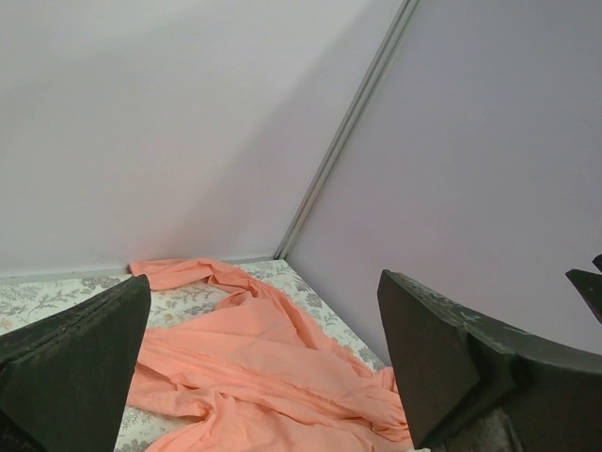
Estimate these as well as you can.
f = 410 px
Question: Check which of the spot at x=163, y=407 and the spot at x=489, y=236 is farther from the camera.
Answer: spot at x=489, y=236

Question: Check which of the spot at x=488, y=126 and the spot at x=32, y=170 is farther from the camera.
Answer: spot at x=488, y=126

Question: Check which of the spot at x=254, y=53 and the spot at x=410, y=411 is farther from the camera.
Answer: spot at x=254, y=53

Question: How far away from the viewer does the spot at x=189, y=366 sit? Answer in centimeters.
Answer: 68.6

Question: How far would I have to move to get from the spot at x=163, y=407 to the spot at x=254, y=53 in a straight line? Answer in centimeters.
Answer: 65.1

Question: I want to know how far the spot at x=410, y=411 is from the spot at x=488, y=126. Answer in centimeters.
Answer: 86.1

